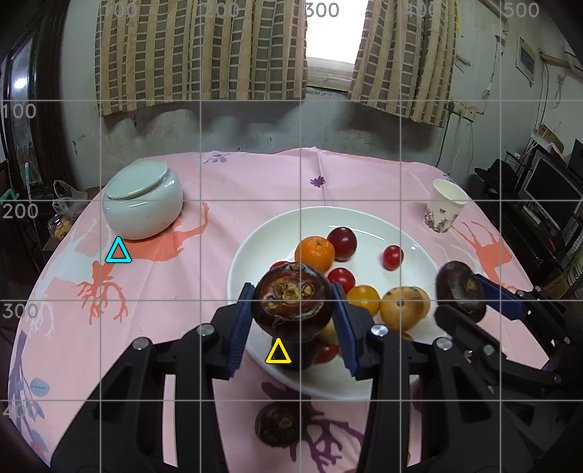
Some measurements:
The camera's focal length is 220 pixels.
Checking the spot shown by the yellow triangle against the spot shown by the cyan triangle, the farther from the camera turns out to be the spot shown by the cyan triangle.
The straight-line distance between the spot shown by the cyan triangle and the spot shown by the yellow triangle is 0.274m.
